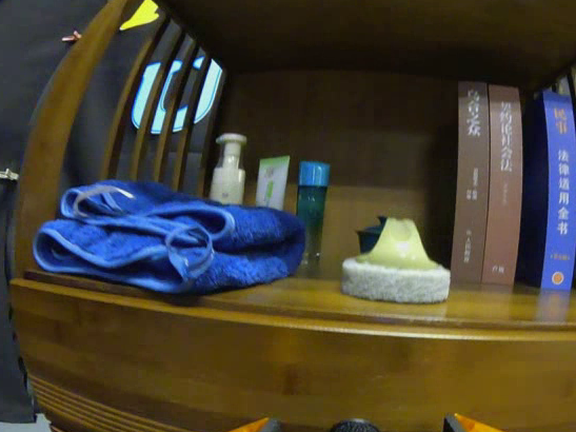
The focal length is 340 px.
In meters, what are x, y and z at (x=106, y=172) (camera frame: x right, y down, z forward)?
(-0.187, -0.060, 0.318)

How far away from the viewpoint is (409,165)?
1.641ft

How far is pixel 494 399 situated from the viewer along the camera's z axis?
134 millimetres

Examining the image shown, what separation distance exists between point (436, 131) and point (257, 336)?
18.72 inches

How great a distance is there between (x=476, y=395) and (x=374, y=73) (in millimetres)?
561

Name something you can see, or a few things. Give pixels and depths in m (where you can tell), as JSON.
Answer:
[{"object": "pale round sponge", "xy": [396, 278], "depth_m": 0.193}, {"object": "folded blue towel", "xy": [167, 249], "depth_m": 0.170}, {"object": "bench", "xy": [525, 310]}]

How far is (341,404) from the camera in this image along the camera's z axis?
152 mm

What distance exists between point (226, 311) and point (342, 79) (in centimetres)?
50.4

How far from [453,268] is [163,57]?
46.2 centimetres

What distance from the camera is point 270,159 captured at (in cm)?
45.6

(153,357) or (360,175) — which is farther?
(360,175)

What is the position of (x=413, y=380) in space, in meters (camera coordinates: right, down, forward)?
(0.061, 0.094, 0.146)

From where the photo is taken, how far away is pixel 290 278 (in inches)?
11.10

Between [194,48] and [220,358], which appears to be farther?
[194,48]

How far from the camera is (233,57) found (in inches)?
20.71

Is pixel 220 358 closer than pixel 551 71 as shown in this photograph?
Yes

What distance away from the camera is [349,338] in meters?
0.154

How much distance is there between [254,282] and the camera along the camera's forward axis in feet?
0.741
